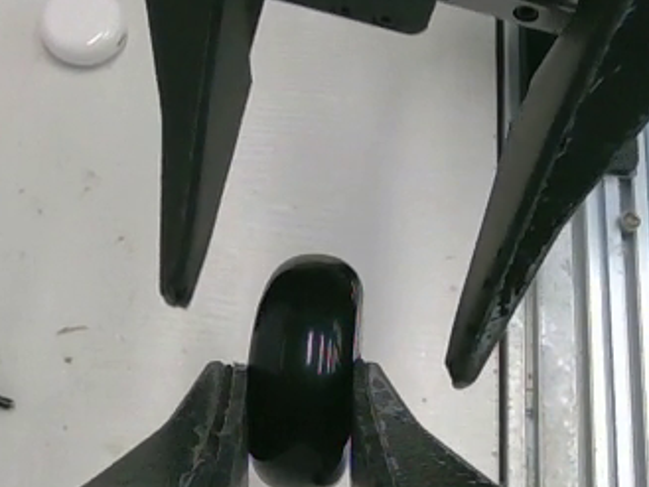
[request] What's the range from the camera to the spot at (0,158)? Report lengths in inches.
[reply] 17.1 in
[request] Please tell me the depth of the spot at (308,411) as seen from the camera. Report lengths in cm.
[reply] 13.7 cm
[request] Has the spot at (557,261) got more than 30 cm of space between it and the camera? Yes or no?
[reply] Yes
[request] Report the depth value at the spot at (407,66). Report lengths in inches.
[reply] 19.0 in
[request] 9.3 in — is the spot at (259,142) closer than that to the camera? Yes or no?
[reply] No
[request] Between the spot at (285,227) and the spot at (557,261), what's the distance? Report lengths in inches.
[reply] 6.3 in
